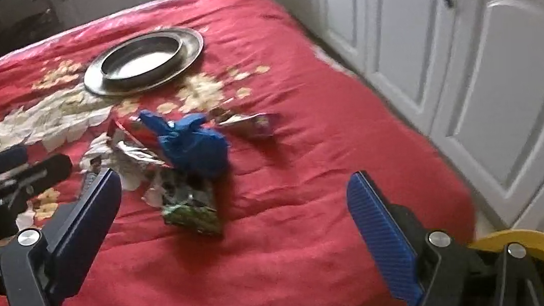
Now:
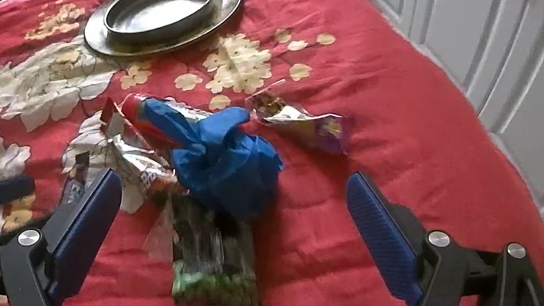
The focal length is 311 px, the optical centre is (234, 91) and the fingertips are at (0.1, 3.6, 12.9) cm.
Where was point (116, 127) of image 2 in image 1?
[119, 137]
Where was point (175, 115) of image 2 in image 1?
[158, 117]
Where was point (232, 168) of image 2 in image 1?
[195, 142]
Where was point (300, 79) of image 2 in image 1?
[243, 97]
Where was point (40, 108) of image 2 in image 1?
[57, 135]
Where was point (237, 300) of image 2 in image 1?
[204, 223]
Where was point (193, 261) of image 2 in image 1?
[175, 201]
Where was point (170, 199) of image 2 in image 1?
[158, 172]
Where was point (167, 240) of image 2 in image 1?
[158, 195]
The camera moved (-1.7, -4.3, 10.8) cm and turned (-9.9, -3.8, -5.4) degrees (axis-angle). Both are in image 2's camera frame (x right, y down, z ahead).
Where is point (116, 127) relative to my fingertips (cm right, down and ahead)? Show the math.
In image 1: (119, 137)
Lens distortion: small
Without the rotation = (119, 137) rotated by (9.9, 3.8, 5.4) degrees = (142, 73)
Shift in y = 73 - 127 = -54 px
Pixels from centre = 73 - 91 = -18 px
Depth = (focal length * move down - pixels from centre * move ahead) / shift = (311 * (-4.3) - (-18) * 10.8) / (-54) = (-1337.3 - (-194.4)) / (-54) = -1142.9 / (-54) = 21.2 cm
Right of the camera: about -8.6 cm
Down from the camera: about 2.6 cm
Offset = (right, down, depth) - fingertips = (-8.6, 2.6, 21.2) - (0.1, 3.6, 12.9) = (-8.7, -1.0, 8.3) cm
Between the fingers? no
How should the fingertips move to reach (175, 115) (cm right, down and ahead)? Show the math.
In image 1: (158, 117)
Lens distortion: small
Without the rotation = (158, 117) rotated by (9.9, 3.8, 5.4) degrees = (180, 57)
Shift in y = 57 - 115 = -58 px
Pixels from centre = 57 - 91 = -34 px
Depth = (focal length * move down - pixels from centre * move ahead) / shift = (311 * (-4.3) - (-34) * 10.8) / (-58) = (-1337.3 - (-367.2)) / (-58) = -970.1 / (-58) = 16.7 cm
Right of the camera = (x - centre x) * depth / focal length = (175 - 234) * 16.7 / 311 = -3.2 cm
Down from the camera = (y - centre y) * depth / focal length = (115 - 91) * 16.7 / 311 = 1.3 cm
Offset = (right, down, depth) - fingertips = (-3.2, 1.3, 16.7) - (0.1, 3.6, 12.9) = (-3.3, -2.3, 3.8) cm
Between the fingers? no
